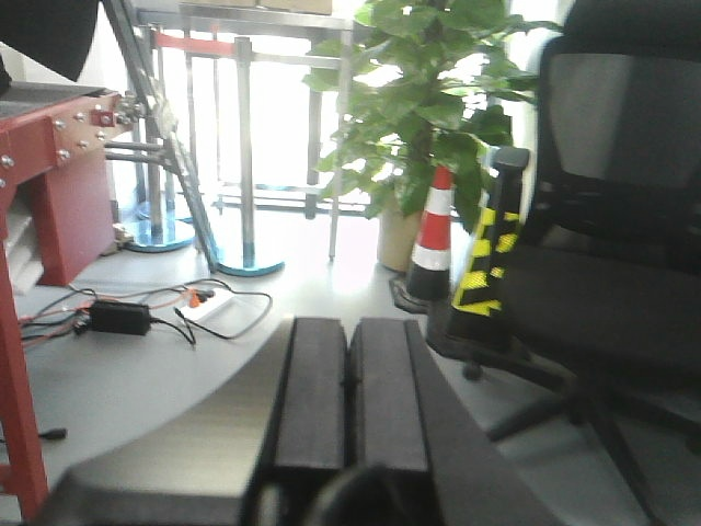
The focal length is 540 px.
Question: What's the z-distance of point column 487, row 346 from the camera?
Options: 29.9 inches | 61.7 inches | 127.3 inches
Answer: 61.7 inches

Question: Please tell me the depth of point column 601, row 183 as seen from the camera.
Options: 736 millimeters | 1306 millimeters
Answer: 1306 millimeters

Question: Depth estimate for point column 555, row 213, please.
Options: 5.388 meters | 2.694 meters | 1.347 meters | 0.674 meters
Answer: 1.347 meters

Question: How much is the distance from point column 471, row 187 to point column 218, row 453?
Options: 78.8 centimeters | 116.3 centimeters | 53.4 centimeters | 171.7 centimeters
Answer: 171.7 centimeters

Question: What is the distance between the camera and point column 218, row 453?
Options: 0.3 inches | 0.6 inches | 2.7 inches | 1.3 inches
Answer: 2.7 inches

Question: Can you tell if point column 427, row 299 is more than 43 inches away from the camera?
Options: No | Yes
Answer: Yes

